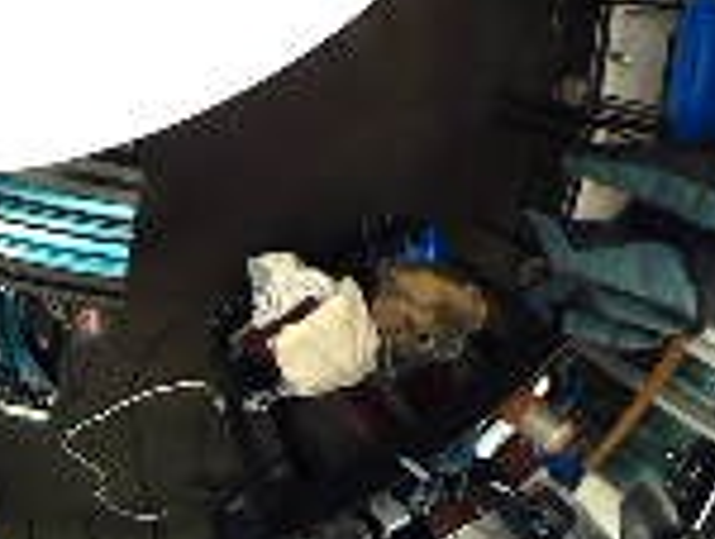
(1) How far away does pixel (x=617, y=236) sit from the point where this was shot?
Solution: 106.8 cm
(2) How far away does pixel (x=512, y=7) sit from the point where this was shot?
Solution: 117.0 cm
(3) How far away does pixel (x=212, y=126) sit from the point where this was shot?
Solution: 93.4 cm
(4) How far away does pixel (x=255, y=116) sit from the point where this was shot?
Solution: 97.4 cm
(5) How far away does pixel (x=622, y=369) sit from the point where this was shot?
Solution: 255.9 cm
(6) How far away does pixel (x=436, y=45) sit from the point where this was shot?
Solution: 110.8 cm
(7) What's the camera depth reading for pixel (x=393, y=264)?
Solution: 116.0 cm
